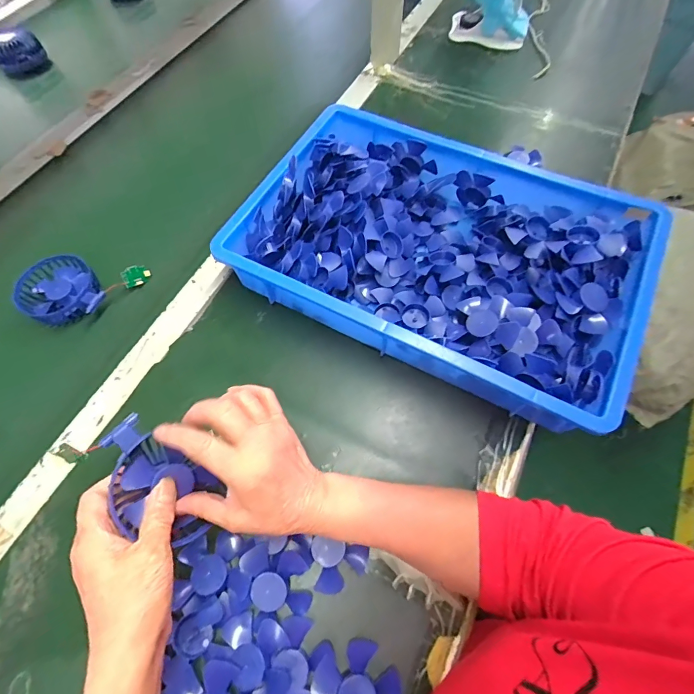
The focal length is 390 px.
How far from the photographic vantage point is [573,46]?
82.4 centimetres

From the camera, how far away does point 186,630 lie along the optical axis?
33.7 centimetres

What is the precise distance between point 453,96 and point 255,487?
656 mm

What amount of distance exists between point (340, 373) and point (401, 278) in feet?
0.44

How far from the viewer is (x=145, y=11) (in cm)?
87.0

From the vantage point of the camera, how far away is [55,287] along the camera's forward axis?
0.48 metres

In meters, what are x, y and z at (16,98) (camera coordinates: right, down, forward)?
(-0.640, -0.480, 0.758)

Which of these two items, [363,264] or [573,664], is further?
[363,264]

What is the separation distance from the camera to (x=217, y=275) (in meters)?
0.50

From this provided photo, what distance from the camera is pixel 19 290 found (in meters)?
0.47

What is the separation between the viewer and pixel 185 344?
46.3cm

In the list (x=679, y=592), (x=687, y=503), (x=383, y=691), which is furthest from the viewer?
(x=687, y=503)

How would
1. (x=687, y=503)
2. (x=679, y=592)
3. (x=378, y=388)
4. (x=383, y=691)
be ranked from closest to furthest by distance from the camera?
(x=679, y=592) < (x=383, y=691) < (x=378, y=388) < (x=687, y=503)

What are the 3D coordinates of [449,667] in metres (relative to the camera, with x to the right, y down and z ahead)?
(0.086, 0.269, 0.330)

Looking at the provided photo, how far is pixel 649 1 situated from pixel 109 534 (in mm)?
1158

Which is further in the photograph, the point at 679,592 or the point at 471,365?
the point at 471,365

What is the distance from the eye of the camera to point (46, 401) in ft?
1.50

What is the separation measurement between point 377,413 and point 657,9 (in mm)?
903

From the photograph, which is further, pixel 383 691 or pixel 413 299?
pixel 413 299

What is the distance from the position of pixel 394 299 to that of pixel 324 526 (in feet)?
0.85

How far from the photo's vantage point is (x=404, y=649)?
33.7 cm

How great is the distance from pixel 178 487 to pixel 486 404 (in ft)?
1.01

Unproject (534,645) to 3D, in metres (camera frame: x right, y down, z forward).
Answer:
(0.127, 0.203, 0.266)
